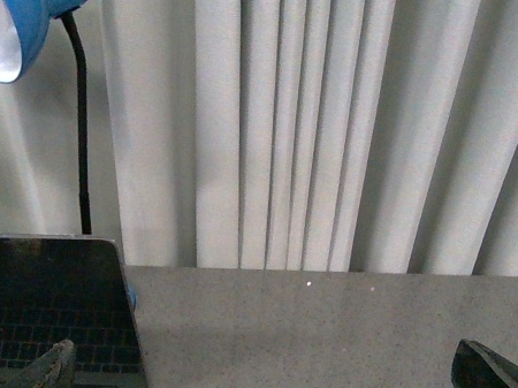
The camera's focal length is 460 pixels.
Sideways move to line up with the blue desk lamp located at (7, 15), please. -> 6.9 inches left
Distance from the jaw tips to the blue desk lamp located at (7, 15) along the approach axis? -> 12.6 inches
